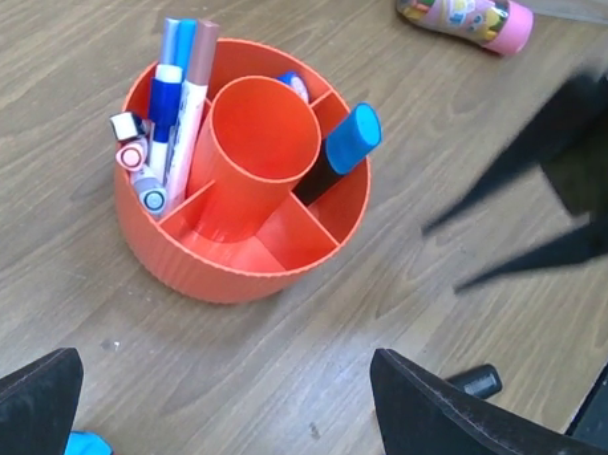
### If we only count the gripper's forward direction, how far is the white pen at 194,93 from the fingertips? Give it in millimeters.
178

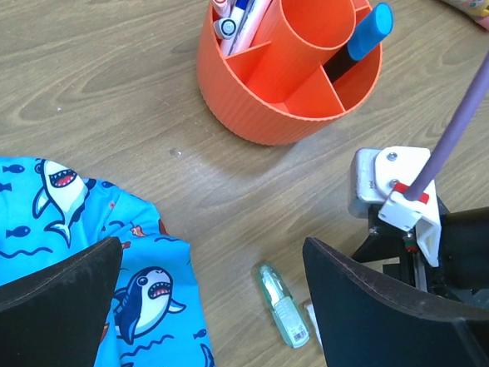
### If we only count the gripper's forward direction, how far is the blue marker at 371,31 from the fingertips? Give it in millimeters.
163

